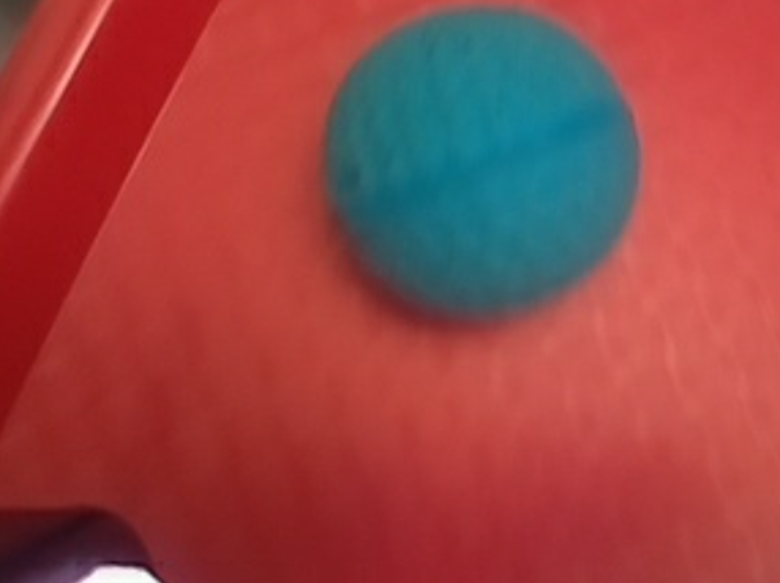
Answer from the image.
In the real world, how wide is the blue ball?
1.5 inches.
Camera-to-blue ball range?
4.1 inches.
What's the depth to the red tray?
4.9 inches.
